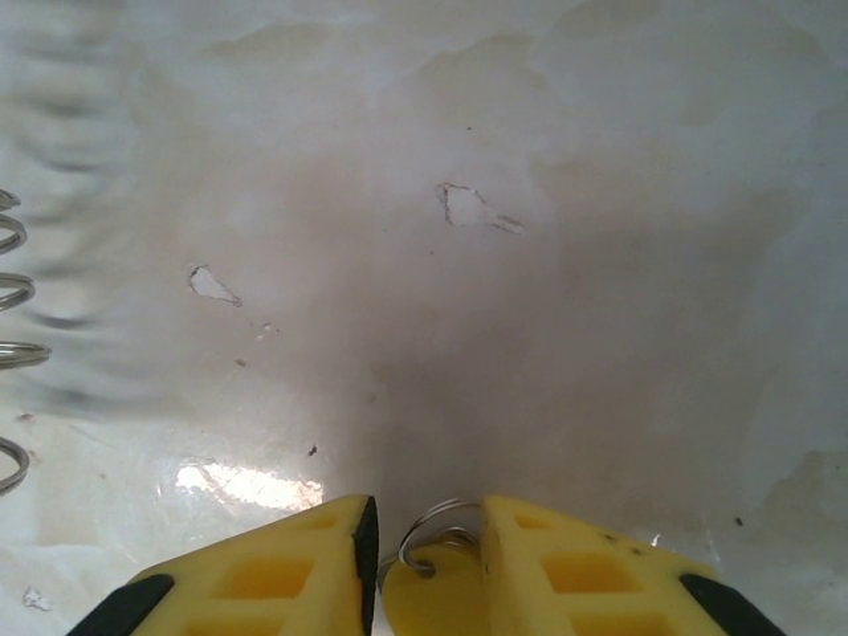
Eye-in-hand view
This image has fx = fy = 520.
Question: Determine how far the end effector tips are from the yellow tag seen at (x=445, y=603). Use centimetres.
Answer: approximately 1.9 cm

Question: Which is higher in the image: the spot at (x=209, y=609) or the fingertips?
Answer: the fingertips

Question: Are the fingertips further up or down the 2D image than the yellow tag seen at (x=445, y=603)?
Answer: up

